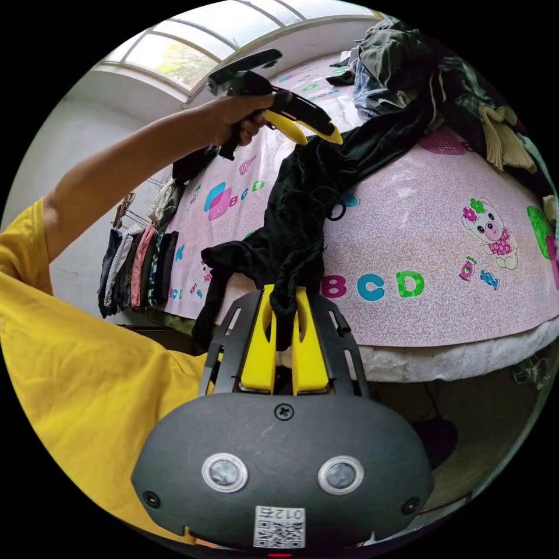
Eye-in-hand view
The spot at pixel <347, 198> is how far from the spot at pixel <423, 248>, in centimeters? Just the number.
13.4
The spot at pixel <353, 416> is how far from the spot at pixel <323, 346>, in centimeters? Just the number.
3.5
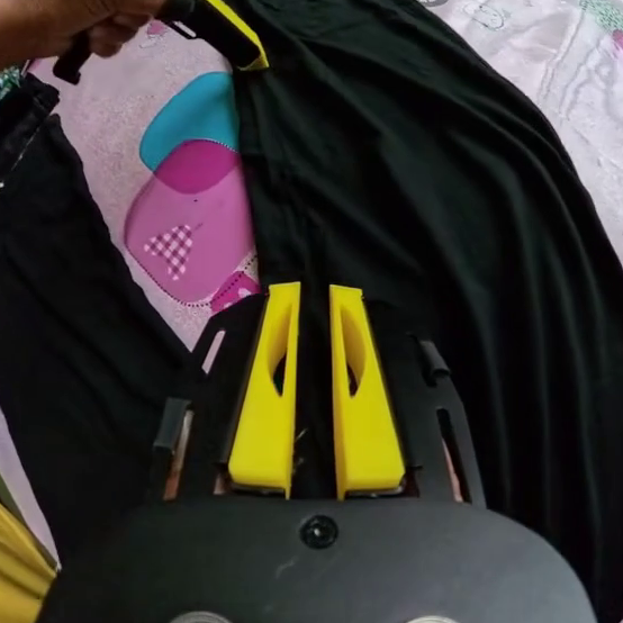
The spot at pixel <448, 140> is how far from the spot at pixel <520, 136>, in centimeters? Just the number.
5.1
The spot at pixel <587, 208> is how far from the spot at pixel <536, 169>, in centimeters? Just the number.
4.0
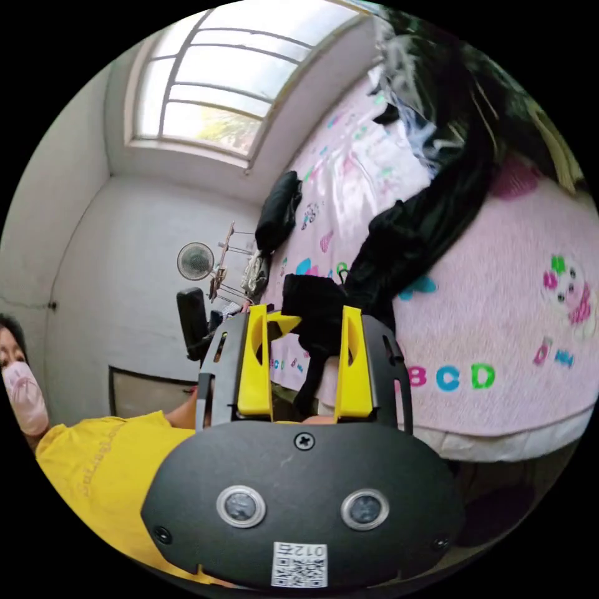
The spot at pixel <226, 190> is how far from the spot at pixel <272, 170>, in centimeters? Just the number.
66.3
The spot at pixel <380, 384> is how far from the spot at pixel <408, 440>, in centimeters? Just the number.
2.8
